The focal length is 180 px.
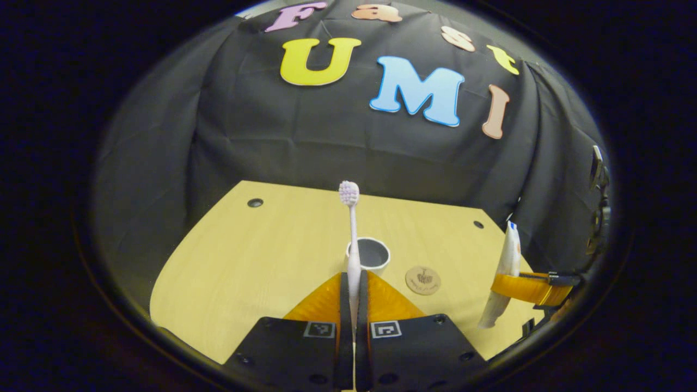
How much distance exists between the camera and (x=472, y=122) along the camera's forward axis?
1.947ft

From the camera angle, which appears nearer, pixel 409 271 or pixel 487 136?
pixel 409 271

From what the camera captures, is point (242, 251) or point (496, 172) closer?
point (242, 251)

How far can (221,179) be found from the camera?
2.479ft

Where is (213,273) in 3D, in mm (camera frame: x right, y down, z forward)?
(-319, 193, 278)

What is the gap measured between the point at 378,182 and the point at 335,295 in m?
0.704

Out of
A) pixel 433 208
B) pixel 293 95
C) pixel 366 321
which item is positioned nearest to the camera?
pixel 366 321

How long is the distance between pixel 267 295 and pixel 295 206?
358 millimetres

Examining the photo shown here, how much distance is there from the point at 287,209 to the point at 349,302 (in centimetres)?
50.0

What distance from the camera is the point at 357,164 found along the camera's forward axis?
0.729m

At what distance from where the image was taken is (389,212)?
24.52 inches

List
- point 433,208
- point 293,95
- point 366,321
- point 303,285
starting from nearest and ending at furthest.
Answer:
point 366,321
point 303,285
point 293,95
point 433,208

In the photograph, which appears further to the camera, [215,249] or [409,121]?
[409,121]

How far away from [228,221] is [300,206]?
0.830ft

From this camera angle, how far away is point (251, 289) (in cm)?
27.5

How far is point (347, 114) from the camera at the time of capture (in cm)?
61.2

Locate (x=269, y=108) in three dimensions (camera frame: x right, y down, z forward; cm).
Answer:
(-34.1, -44.3, 58.6)

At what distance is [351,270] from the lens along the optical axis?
0.134 m

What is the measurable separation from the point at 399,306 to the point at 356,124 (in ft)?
2.268

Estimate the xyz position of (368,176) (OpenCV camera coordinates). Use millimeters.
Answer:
(83, -122, 757)

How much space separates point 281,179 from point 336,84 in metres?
0.534

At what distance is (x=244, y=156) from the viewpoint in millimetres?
697

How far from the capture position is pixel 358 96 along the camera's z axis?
0.571 meters
